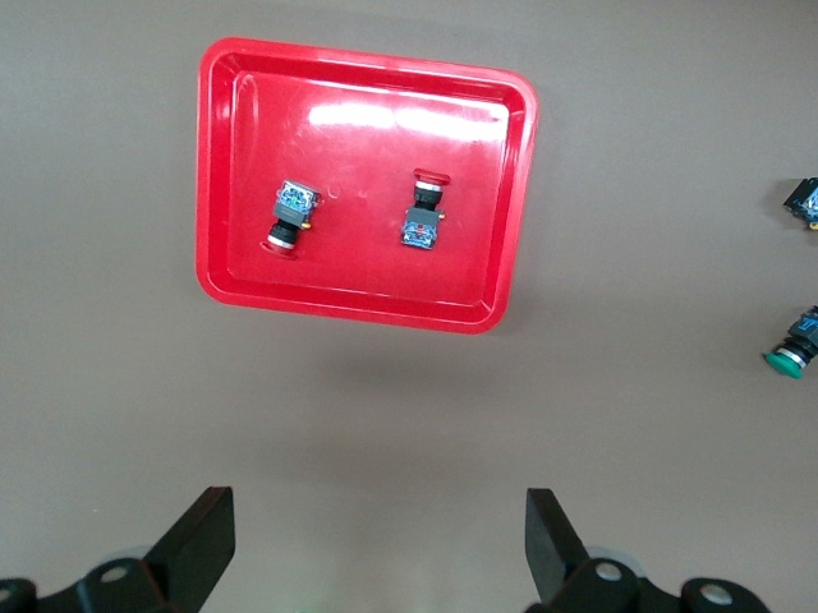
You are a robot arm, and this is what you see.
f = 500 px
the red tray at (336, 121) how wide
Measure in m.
My estimate is 0.331 m.
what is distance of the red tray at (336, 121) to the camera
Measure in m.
It's about 0.512 m away.
